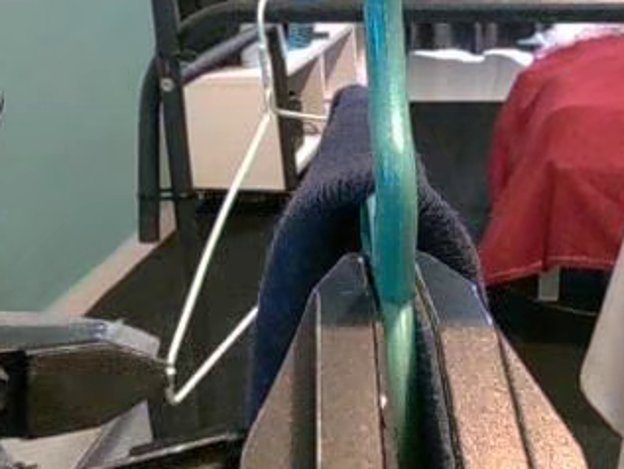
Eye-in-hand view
Judging by eye, point (473, 395) is 3.0 inches from the camera.
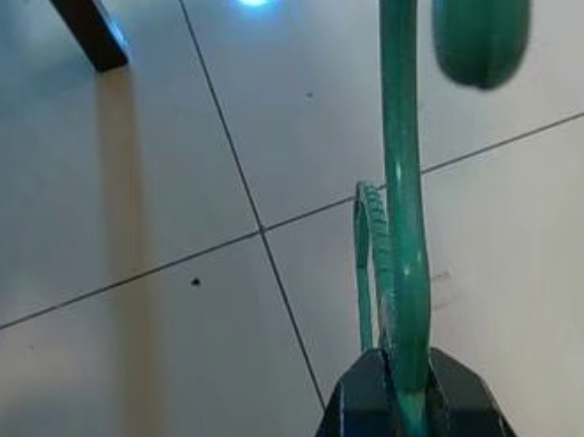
Judging by eye, point (50, 134) is 35.3 inches from the camera.
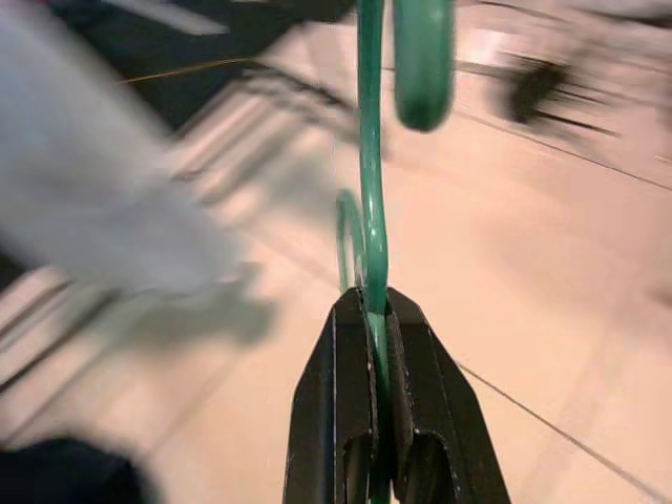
Judging by eye, point (592, 264) is 31.1 inches from the camera.
